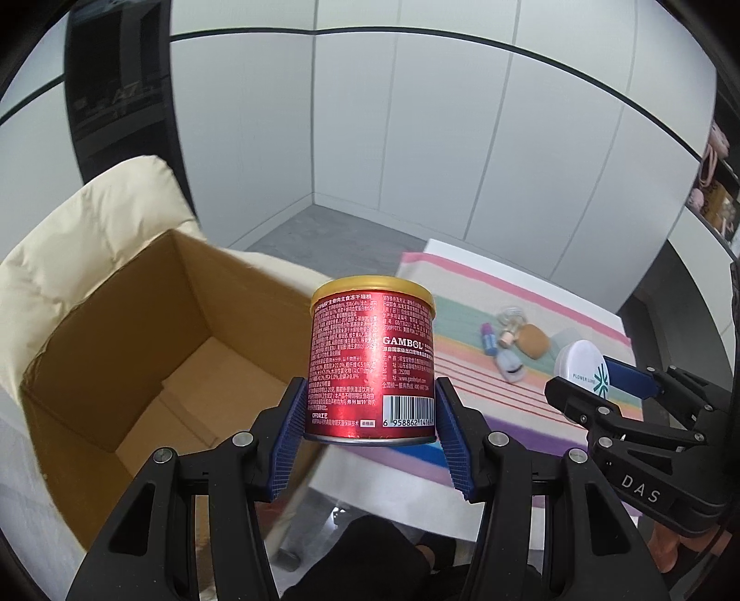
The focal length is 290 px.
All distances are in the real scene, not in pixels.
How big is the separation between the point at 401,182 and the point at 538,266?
0.761 metres

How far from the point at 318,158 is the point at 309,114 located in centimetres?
26.1

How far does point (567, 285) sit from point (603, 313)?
74.7 cm

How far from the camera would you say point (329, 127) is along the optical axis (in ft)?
3.920

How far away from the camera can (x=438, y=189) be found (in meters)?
1.175

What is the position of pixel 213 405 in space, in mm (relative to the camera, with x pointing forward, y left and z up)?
(354, 224, -136)

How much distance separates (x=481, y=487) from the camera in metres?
0.061

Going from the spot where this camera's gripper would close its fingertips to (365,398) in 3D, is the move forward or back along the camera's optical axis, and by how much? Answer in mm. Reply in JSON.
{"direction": "back", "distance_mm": 40}

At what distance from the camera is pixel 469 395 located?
0.365 metres

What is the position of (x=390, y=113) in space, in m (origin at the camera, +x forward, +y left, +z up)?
(1.021, -0.098, 0.869)

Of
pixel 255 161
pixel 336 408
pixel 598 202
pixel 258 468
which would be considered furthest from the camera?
pixel 255 161

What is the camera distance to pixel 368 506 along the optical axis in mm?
265

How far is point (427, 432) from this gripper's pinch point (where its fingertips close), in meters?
0.043

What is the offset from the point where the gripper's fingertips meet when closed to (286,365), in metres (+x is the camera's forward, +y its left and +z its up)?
(0.231, 0.108, -0.036)

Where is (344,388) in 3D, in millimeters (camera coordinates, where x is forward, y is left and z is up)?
(93, 8, -26)

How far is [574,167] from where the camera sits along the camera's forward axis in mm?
777

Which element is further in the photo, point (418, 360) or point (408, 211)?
point (408, 211)

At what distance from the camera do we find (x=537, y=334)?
425 millimetres

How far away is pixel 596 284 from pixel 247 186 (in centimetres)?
167.2

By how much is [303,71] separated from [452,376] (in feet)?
4.640

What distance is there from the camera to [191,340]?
15.41 inches

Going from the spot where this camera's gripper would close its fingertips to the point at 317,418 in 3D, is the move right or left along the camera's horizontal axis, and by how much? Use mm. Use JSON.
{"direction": "left", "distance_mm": 17}

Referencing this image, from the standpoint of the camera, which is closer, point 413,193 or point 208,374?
point 208,374

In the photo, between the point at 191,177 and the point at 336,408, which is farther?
the point at 191,177

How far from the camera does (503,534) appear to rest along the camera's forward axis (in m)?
0.042

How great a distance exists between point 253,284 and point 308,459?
20.3cm

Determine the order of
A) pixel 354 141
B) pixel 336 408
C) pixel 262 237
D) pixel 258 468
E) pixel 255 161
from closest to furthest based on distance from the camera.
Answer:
pixel 258 468, pixel 336 408, pixel 255 161, pixel 354 141, pixel 262 237
